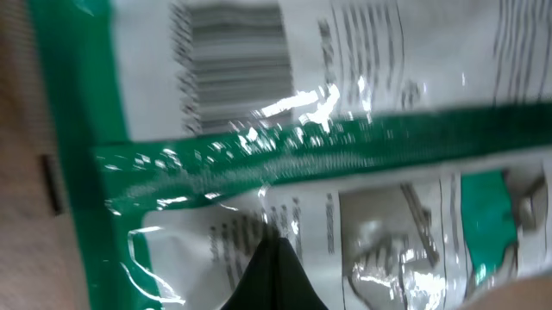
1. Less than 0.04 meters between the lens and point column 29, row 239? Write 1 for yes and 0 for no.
0
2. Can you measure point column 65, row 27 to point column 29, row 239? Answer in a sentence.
The actual distance between point column 65, row 27 and point column 29, row 239 is close to 0.062 meters.
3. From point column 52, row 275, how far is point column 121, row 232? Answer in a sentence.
The segment joining point column 52, row 275 and point column 121, row 232 has a length of 0.025 meters.
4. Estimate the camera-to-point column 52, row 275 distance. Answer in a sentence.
In camera coordinates, point column 52, row 275 has a depth of 0.084 meters.
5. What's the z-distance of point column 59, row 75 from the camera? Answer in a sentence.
Point column 59, row 75 has a depth from the camera of 0.076 meters.
